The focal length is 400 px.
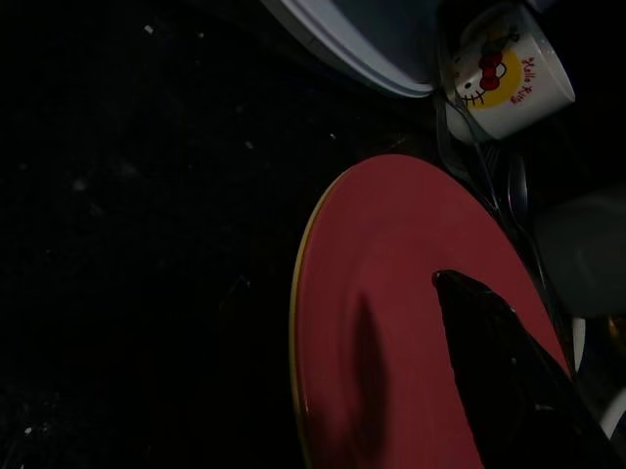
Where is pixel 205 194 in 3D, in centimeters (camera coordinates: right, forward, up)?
(-4.0, 14.7, 1.4)

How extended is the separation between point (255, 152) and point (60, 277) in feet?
0.298

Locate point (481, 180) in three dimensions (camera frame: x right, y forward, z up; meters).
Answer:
(0.135, 0.320, 0.043)

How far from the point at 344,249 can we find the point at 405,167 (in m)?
0.076

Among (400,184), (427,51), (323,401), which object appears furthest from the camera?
(427,51)

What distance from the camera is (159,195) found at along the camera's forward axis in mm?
135

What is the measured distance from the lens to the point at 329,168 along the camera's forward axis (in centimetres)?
20.2

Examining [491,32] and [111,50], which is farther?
[491,32]

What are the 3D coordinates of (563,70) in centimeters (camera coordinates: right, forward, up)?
(19.9, 31.5, 13.0)

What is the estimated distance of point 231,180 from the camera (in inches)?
6.20

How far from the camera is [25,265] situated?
103 mm

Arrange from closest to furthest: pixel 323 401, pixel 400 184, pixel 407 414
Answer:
1. pixel 323 401
2. pixel 407 414
3. pixel 400 184

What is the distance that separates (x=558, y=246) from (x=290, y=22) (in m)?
0.287

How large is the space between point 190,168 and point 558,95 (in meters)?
0.264

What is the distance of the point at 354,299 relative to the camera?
15.7cm

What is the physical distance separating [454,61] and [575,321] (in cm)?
25.9

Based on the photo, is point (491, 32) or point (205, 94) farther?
point (491, 32)

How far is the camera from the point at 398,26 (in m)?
0.260

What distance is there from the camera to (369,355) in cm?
15.1

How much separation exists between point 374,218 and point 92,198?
0.368 ft

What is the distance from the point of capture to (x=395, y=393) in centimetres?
15.4

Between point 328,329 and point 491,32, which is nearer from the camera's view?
point 328,329

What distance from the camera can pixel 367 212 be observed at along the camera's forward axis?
6.98 inches
